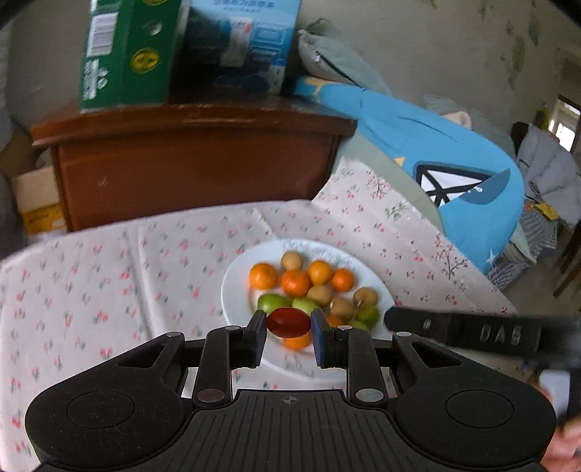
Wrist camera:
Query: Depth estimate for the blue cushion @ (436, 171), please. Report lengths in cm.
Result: 31.1 cm
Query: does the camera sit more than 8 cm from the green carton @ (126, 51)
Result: yes
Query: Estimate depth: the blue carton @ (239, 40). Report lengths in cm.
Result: 42.1 cm
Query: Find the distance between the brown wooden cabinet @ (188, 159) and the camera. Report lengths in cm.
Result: 33.5 cm
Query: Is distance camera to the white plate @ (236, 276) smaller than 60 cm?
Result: yes
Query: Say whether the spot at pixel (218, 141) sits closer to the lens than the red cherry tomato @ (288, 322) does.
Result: no
